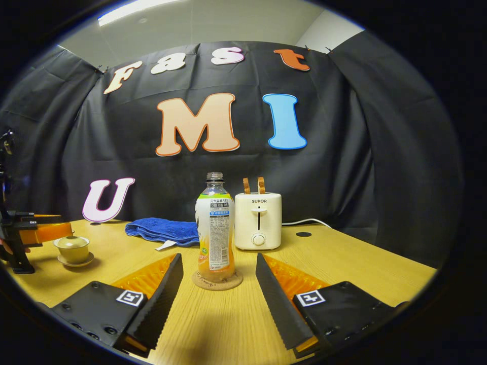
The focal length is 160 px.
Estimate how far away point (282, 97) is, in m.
0.667
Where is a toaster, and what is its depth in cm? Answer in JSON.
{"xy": [257, 207], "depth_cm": 40.6}
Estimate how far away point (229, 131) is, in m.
0.713
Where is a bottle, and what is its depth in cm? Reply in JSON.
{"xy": [214, 203], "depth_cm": 24.5}
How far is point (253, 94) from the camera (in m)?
0.707
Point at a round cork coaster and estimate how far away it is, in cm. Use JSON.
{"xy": [230, 283], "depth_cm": 25.4}
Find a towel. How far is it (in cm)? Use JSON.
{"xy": [158, 229], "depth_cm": 53.2}
